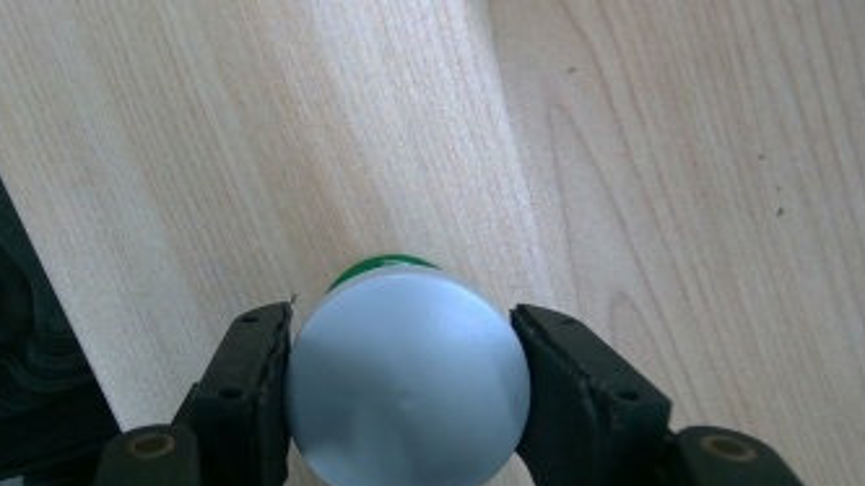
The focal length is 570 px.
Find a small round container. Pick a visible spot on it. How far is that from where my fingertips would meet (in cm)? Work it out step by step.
Where the fingertips would meet: at (397, 344), depth ≈ 11.2 cm
Small round container: at (409, 370), depth ≈ 8.4 cm
Ahead = object depth - fingertip depth = 8.4 - 11.2 = -2.8 cm
Right of the fingertips ≈ 0.0 cm
Down from the fingertips ≈ 0.2 cm
Straight-line distance = √(ahead² + right² + down²) = √((-2.8)² + 0.0² + 0.2²) = 2.8 cm
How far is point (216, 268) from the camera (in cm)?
14.4
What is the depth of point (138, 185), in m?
0.142
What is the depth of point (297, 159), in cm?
13.9
